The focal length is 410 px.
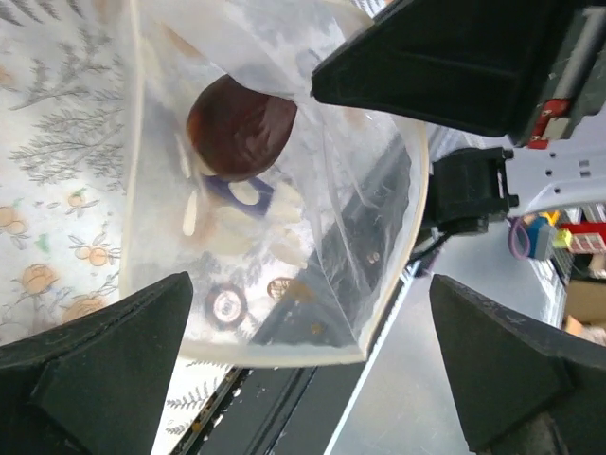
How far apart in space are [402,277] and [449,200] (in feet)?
0.441

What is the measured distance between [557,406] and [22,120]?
324mm

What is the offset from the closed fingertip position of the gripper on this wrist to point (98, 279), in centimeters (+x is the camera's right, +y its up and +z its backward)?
(-14.6, -1.6, -13.9)

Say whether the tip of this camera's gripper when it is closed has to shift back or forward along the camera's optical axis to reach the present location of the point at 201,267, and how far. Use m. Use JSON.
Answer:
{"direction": "forward", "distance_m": 0.191}

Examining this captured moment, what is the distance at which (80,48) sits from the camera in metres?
0.303

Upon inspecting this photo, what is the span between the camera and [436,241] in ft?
1.486

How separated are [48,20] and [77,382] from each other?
0.308 m

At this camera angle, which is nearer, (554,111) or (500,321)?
(500,321)

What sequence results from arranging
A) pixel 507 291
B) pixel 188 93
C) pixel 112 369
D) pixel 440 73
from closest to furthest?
pixel 112 369
pixel 440 73
pixel 188 93
pixel 507 291

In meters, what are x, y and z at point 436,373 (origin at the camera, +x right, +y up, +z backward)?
(0.175, -0.192, -0.526)

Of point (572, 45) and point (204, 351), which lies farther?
point (204, 351)

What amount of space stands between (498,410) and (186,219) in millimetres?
287

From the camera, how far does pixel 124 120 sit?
316mm

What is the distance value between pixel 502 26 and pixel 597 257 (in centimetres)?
163.7

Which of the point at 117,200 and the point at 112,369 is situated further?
the point at 117,200

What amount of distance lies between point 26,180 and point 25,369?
251mm

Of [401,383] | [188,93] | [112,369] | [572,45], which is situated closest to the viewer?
[112,369]

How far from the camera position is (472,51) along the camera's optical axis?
14.8 centimetres

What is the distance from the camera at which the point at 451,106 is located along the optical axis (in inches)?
6.36

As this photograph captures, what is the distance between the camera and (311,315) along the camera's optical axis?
394 millimetres

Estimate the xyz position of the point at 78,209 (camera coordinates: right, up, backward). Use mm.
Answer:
(-157, 13, -287)

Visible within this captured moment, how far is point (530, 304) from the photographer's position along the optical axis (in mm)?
760

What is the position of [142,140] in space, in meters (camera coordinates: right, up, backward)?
(-0.126, 0.068, -0.324)

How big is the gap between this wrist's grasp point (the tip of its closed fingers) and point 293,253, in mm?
245

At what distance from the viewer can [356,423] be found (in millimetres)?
424

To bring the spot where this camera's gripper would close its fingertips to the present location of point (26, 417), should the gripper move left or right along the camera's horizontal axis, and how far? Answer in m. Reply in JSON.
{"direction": "left", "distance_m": 0.047}

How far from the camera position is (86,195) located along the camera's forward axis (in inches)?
11.47
